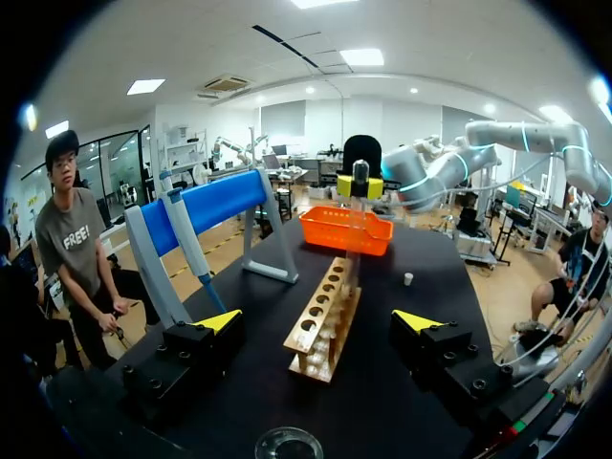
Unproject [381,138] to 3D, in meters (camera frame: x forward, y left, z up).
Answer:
(4.550, -1.652, 2.592)

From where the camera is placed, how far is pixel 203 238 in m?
2.45

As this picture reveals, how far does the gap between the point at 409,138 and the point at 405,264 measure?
497.6 cm

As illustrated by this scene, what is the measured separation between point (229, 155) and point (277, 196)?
261.8 centimetres

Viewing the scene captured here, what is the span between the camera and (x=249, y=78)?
2877mm

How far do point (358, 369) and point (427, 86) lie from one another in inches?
176.05

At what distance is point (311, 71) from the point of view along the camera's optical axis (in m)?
2.79

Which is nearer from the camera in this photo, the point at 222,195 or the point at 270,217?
the point at 222,195

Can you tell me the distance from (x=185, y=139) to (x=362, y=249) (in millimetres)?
4671

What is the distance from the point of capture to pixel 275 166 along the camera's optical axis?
2.38 meters

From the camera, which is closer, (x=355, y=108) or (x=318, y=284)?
(x=318, y=284)

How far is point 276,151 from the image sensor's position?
5.70 m

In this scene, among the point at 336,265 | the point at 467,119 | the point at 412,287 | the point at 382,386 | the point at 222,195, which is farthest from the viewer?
the point at 467,119

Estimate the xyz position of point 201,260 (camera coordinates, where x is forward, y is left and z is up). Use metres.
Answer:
(0.234, 0.150, -0.027)

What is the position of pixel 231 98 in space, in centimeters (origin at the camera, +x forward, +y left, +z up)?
(367.5, 201.9, 338.6)

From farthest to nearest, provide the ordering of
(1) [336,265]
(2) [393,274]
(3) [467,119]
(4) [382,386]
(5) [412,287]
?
(3) [467,119] → (2) [393,274] → (5) [412,287] → (1) [336,265] → (4) [382,386]

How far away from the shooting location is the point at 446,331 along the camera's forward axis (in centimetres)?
6.6

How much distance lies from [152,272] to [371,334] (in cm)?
37.1

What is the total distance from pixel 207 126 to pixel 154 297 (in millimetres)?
5452

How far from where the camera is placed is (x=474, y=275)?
1645 mm

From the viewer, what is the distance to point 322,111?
15.811ft

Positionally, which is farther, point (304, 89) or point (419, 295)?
point (304, 89)

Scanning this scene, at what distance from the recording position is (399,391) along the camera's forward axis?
0.757 feet
